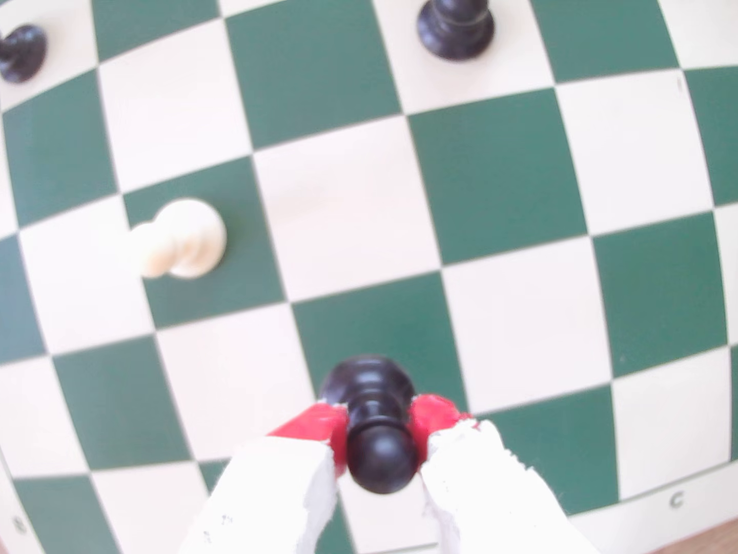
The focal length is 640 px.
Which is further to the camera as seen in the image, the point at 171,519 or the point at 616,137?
the point at 171,519

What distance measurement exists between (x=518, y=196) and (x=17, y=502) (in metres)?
0.181

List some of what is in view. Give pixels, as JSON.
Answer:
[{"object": "black pawn", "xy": [372, 420]}]

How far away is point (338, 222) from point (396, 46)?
0.044 metres

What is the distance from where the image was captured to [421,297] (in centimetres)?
14.8

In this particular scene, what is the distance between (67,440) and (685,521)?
0.185 metres

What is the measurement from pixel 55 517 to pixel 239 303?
0.101 metres

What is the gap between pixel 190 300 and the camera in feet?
0.501

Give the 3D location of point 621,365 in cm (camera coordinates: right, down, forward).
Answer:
(6.3, 2.2, 14.6)

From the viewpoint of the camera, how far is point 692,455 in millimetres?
147

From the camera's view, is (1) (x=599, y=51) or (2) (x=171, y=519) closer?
(1) (x=599, y=51)

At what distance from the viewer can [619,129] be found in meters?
0.138

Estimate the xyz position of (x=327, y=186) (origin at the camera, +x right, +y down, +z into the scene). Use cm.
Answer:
(-1.0, -2.1, 14.6)

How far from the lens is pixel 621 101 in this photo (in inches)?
5.38

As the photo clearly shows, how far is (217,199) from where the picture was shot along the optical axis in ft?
0.488

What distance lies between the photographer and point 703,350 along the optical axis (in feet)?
0.469

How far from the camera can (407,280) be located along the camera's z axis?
147mm
